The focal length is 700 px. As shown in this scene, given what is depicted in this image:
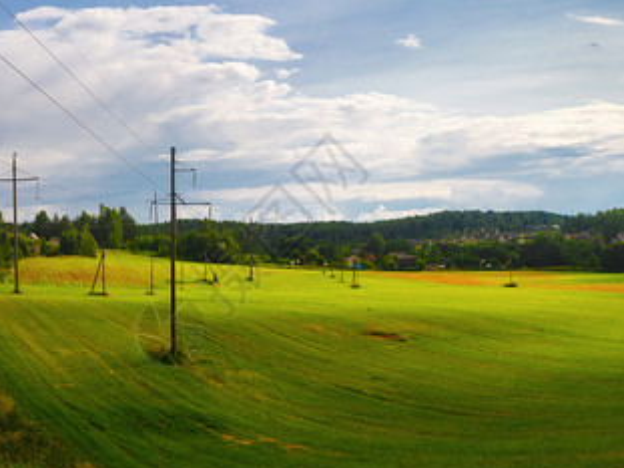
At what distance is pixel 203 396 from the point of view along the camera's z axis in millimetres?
35422

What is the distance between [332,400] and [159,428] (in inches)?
420

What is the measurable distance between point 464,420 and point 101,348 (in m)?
23.7

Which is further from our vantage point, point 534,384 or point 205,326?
point 205,326

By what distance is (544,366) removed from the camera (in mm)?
47296

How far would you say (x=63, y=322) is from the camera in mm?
52077

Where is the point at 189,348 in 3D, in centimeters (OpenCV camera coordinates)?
(-804, 749, 4518)

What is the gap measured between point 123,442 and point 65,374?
1178cm

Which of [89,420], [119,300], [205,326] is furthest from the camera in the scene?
[119,300]

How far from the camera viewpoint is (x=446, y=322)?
214 ft

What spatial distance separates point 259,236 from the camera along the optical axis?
127ft

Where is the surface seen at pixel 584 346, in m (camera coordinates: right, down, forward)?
(21.03, 8.77, 56.31)

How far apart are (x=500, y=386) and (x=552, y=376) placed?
4.89m

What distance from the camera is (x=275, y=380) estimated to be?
40.7 meters

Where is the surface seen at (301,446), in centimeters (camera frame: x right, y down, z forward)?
(-44, 863, 2830)

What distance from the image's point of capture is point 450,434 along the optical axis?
30.5m

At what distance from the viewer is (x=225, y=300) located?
72.8m

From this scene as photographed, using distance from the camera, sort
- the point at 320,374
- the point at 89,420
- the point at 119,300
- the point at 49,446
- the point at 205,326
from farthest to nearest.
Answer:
the point at 119,300 > the point at 205,326 > the point at 320,374 > the point at 89,420 > the point at 49,446

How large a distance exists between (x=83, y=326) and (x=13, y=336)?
6.41 metres

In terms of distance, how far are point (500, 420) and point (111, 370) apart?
21127 mm

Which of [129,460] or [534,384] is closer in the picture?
[129,460]

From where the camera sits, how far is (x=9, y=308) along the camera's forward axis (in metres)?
56.5

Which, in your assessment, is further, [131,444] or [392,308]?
[392,308]
